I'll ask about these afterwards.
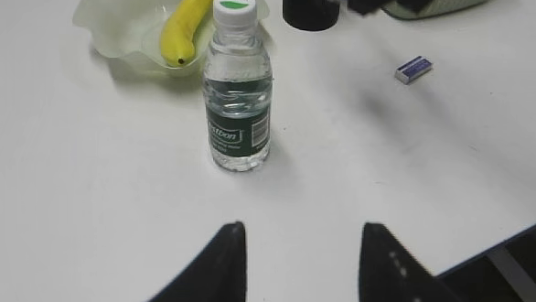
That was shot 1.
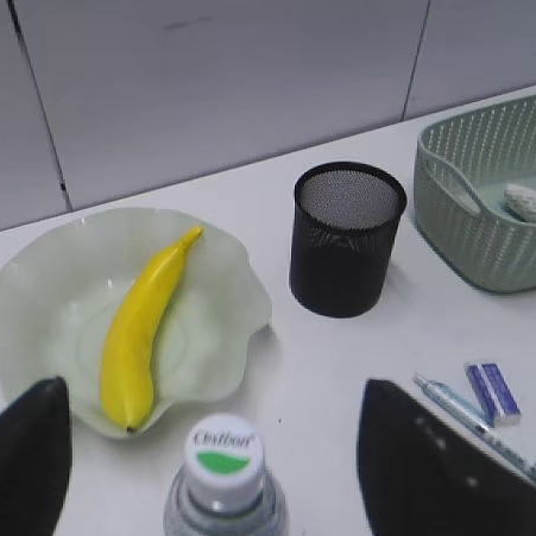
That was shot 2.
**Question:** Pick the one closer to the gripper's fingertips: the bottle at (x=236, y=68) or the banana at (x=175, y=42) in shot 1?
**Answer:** bottle

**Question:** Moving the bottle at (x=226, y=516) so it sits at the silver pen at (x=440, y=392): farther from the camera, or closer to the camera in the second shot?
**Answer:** farther

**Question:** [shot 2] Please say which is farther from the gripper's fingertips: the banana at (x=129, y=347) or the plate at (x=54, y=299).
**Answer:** plate

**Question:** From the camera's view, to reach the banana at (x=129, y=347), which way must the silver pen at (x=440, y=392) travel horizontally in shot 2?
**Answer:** left

